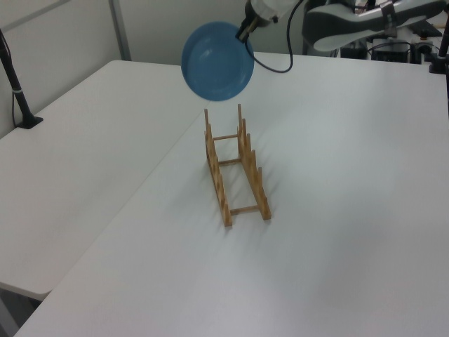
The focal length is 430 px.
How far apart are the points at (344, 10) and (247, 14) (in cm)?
23.7
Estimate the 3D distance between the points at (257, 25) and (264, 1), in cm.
10.1
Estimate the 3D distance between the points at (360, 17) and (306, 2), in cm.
11.2
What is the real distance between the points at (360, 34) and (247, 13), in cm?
26.7
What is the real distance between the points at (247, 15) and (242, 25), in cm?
7.5
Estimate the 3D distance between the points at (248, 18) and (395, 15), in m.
0.322
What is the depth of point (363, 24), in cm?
80.6
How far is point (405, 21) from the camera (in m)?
0.800
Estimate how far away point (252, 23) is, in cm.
97.2
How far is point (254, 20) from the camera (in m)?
0.958
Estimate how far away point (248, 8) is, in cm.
95.2
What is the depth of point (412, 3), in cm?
77.4
